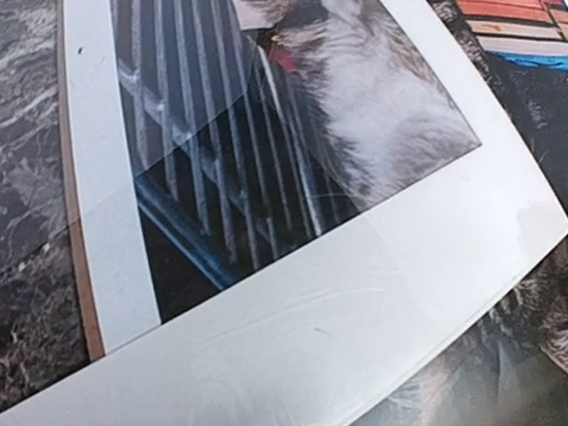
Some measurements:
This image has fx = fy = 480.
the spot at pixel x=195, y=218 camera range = 5.2 inches
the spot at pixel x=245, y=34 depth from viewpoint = 6.2 inches
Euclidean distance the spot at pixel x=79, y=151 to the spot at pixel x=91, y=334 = 2.0 inches
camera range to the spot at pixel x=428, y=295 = 5.7 inches
